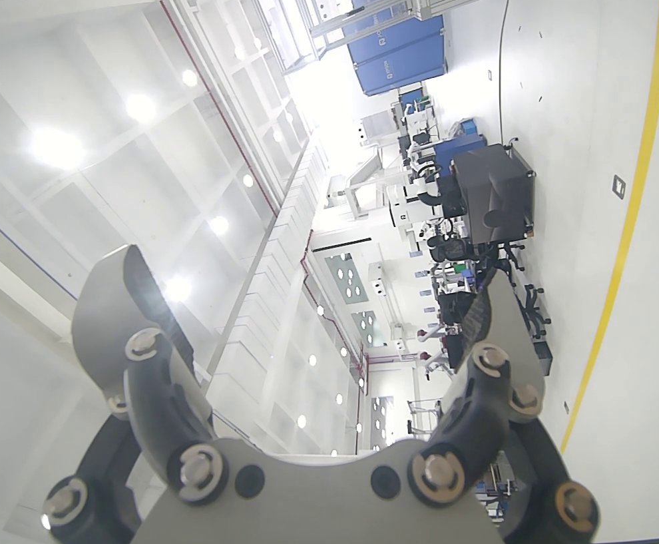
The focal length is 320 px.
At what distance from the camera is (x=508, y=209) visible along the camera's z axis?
2870 millimetres

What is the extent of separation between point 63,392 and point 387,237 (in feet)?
19.57

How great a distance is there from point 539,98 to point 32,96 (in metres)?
4.51

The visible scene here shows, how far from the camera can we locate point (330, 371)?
7.06 metres

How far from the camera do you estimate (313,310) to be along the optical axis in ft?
21.74

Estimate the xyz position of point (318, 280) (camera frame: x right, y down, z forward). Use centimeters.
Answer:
(-24.4, 18.8, 712.4)

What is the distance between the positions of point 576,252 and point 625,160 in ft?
3.21

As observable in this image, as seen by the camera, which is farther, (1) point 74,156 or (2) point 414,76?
(2) point 414,76

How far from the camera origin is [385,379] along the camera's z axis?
7.94 metres

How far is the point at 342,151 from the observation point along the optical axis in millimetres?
7818

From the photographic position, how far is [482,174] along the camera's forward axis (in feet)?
9.80

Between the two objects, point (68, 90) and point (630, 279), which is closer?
point (630, 279)

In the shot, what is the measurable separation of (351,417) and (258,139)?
20.669 feet

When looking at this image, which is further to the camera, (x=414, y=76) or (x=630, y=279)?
(x=414, y=76)

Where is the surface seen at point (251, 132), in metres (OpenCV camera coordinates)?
(-1.474, -2.632, 5.815)

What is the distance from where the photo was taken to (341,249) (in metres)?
7.39

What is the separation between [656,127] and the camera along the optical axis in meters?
1.14

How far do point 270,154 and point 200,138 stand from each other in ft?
5.43

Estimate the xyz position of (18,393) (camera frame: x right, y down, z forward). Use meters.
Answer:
(-2.516, 0.990, 2.428)

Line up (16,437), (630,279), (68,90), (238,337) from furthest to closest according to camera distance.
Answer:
(238,337)
(68,90)
(16,437)
(630,279)

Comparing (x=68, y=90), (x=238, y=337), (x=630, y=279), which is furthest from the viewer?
(x=238, y=337)

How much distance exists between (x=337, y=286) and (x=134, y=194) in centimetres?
490.5

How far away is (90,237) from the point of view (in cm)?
329.7
